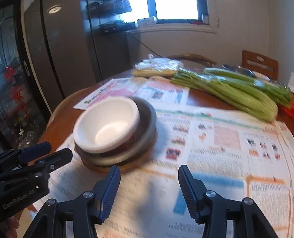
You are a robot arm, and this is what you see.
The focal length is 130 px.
Seen from the camera, which is farther off, the white bowl at (x=107, y=127) or the newspaper-covered round table at (x=64, y=116)? -> That's the newspaper-covered round table.
farther from camera: the plastic-wrapped bag at (x=158, y=67) or the spot at (x=190, y=82)? -> The plastic-wrapped bag at (x=158, y=67) is the more distant one.
Roughly how far is the plastic-wrapped bag at (x=158, y=67) from the white bowl at (x=107, y=127) in the actual scene? -> Roughly 40.7cm in a straight line.
